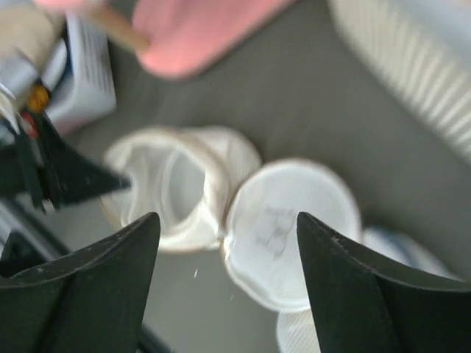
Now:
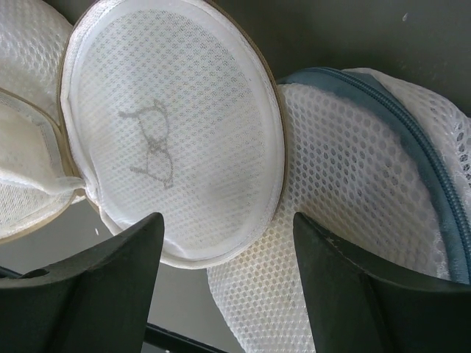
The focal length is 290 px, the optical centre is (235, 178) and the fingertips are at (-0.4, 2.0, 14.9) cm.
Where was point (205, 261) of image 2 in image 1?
[282, 306]
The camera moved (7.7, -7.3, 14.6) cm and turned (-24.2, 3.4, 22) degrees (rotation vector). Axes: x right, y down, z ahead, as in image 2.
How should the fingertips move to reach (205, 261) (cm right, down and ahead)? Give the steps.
In image 1: (282, 306)
Lens distortion: small
Without the rotation = (282, 306) rotated by (24.2, -3.4, -22) degrees = (280, 157)
Disparity in y = 157 − 261 = -104 px
Pixels from centre = 157 − 178 = -21 px
Depth = (focal length × move down − pixels from centre × move ahead) ÷ disparity = (290 × (-7.3) − (-21) × 14.6) ÷ (-104) = (-2117 − (-306.6)) ÷ (-104) = -1810.4 ÷ (-104) = 17.4 cm
Right of the camera = (x − centre x) × depth ÷ focal length = (205 − 235) × 17.4 ÷ 290 = -1.8 cm
Down from the camera = (y − centre y) × depth ÷ focal length = (261 − 178) × 17.4 ÷ 290 = 5.0 cm
Offset = (right, down, depth) − fingertips = (-1.8, 5.0, 17.4) − (-0.4, 2.0, 14.9) = (-1.4, 3.0, 2.5) cm
Between the fingers? no
